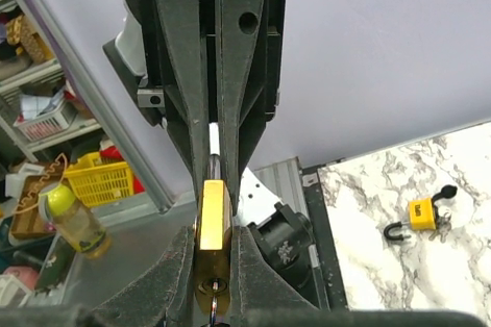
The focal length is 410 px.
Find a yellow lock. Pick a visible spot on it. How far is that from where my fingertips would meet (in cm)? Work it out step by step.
Where the fingertips would meet: pixel (218, 235), depth ≈ 14.9 cm
Yellow lock: pixel (421, 209), depth ≈ 61.6 cm
Ahead = object depth - fingertip depth = 61.6 - 14.9 = 46.7 cm
Right of the fingertips ≈ 28.8 cm
Down from the fingertips ≈ 2.3 cm
Total distance = √(ahead² + right² + down²) = √(46.7² + 28.8² + 2.3²) = 54.9 cm
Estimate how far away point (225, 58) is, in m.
0.17
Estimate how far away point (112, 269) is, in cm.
81.0
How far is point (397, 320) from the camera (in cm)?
3.4
